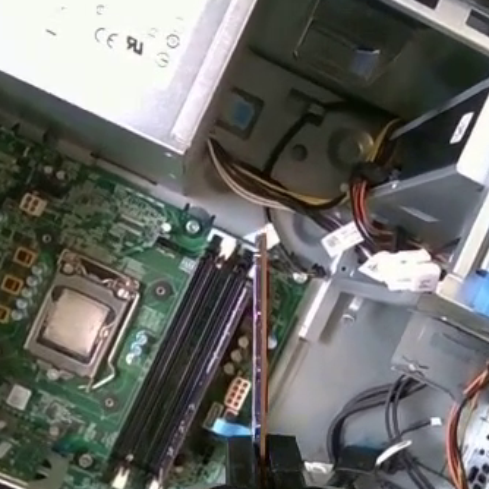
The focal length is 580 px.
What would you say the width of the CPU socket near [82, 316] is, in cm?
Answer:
4.9 centimetres
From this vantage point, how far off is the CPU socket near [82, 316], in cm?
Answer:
34.7 centimetres
